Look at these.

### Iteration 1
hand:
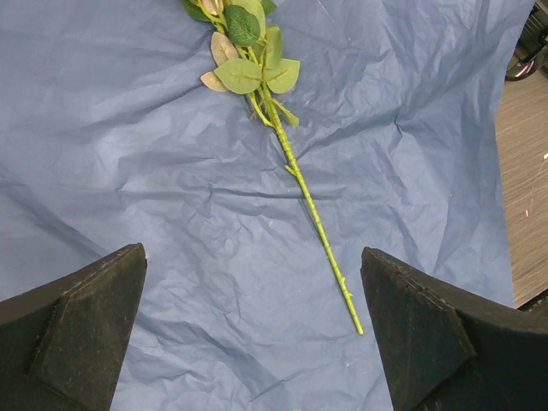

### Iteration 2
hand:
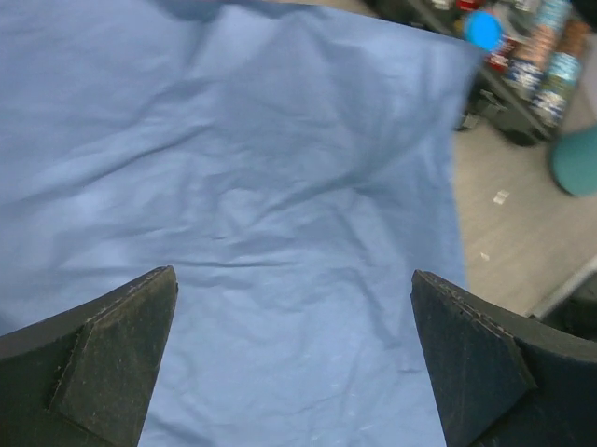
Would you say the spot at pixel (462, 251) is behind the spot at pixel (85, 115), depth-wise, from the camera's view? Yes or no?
yes
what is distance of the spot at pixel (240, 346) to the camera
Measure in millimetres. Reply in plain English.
The depth of the spot at pixel (240, 346) is 371 mm.
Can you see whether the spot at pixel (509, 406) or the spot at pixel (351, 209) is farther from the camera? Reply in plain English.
For the spot at pixel (509, 406) versus the spot at pixel (351, 209), the deeper object is the spot at pixel (351, 209).
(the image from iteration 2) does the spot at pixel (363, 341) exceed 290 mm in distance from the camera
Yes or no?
yes
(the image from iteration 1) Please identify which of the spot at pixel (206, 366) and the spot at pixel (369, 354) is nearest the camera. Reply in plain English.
Out of the spot at pixel (206, 366) and the spot at pixel (369, 354), closest to the camera is the spot at pixel (206, 366).
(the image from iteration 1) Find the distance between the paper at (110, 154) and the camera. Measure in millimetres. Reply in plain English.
The z-distance from the camera to the paper at (110, 154) is 317 mm.
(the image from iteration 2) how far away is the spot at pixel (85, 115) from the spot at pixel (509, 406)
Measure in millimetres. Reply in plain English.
The straight-line distance between the spot at pixel (509, 406) and the spot at pixel (85, 115) is 377 mm.
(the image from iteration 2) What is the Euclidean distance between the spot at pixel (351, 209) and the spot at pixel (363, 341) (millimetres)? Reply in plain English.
The direct distance between the spot at pixel (351, 209) and the spot at pixel (363, 341) works out to 139 mm.
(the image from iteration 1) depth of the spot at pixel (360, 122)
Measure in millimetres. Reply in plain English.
The camera is separated from the spot at pixel (360, 122) by 380 mm.
